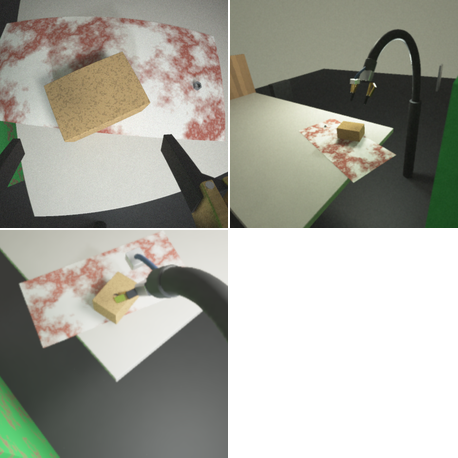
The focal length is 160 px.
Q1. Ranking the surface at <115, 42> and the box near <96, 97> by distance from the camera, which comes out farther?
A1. surface at <115, 42>

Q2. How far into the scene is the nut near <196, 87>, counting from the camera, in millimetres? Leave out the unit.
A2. 296

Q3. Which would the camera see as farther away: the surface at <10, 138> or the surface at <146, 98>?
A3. surface at <10, 138>

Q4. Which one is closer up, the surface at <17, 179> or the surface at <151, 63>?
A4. surface at <151, 63>

